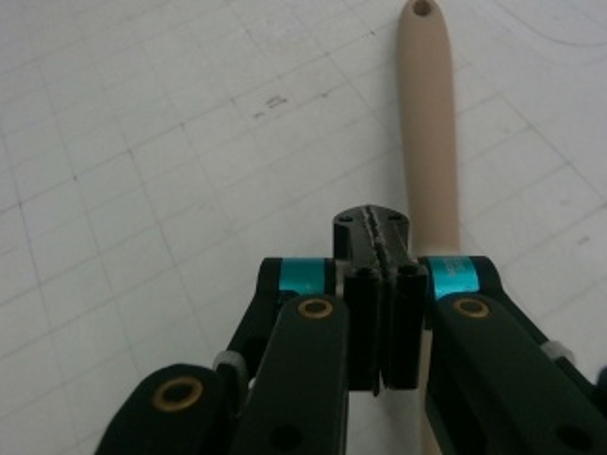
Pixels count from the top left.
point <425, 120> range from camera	15.5 cm.
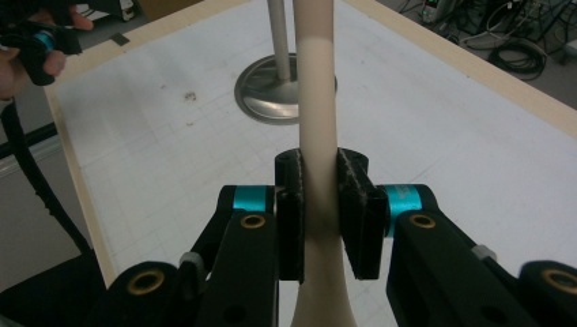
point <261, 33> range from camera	51.4 cm.
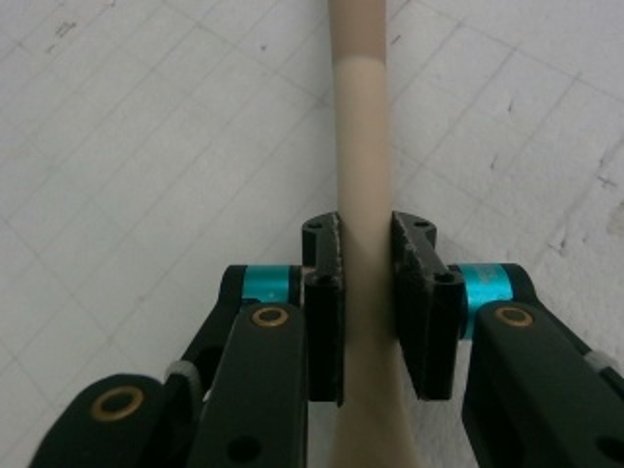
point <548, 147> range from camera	11.7 cm.
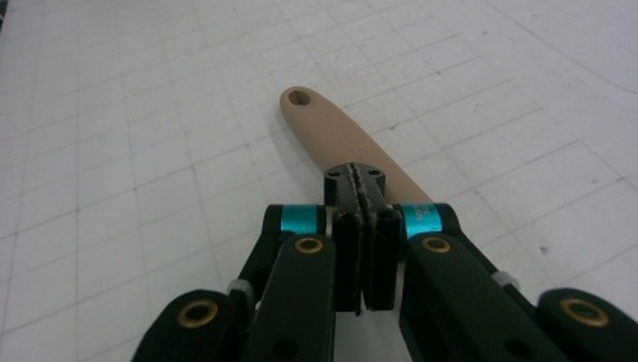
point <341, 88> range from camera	15.4 cm.
